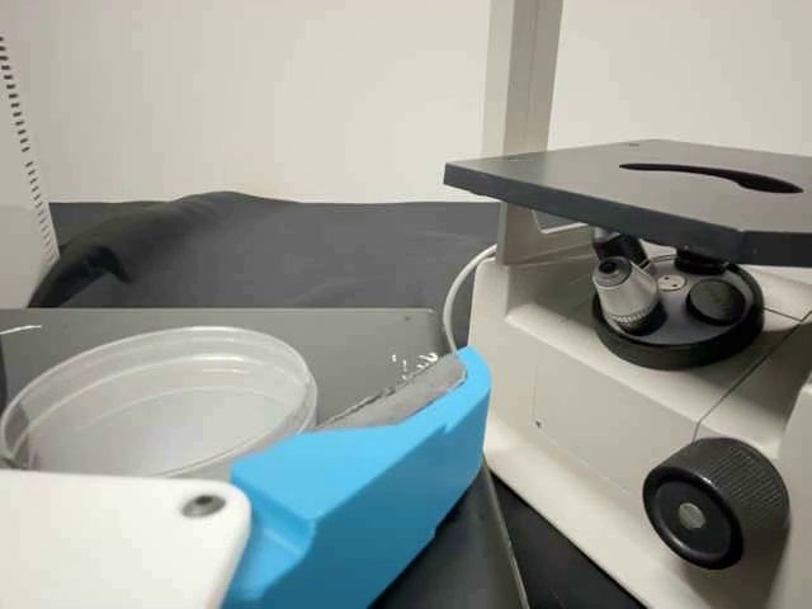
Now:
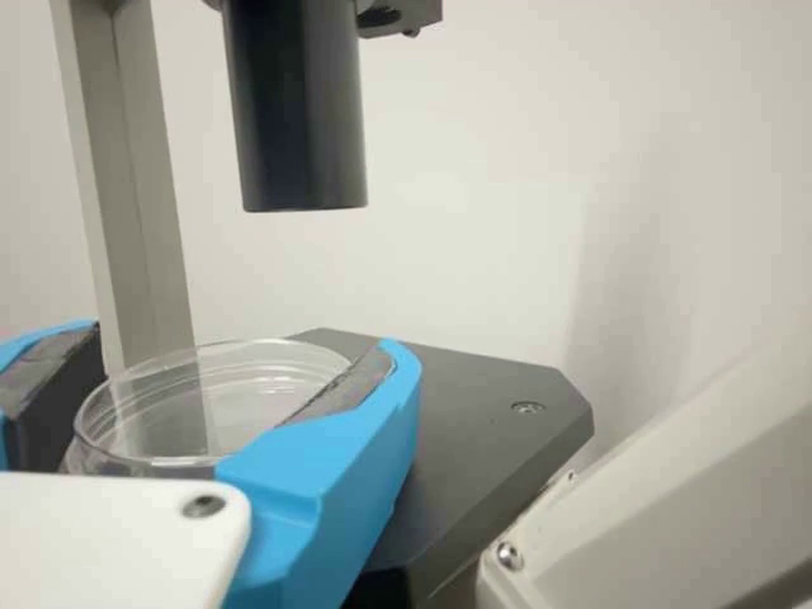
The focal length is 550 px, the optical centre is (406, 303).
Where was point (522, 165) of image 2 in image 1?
out of view
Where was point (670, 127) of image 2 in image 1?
out of view
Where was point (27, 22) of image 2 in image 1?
out of view
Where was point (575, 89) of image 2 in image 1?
out of view
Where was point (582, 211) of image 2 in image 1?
out of view
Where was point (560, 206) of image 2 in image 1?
out of view
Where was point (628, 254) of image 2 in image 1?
out of view
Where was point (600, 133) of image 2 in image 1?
out of view
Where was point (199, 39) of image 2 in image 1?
out of view
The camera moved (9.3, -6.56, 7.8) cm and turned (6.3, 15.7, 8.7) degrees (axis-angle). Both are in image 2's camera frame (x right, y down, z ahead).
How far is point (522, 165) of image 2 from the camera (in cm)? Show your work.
Same point in image 1: out of view, so can't triangulate
Depth by eye ≈ 45.7 cm
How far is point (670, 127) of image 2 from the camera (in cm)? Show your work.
Same point in image 1: out of view, so can't triangulate
Depth by eye ≈ 41.2 cm
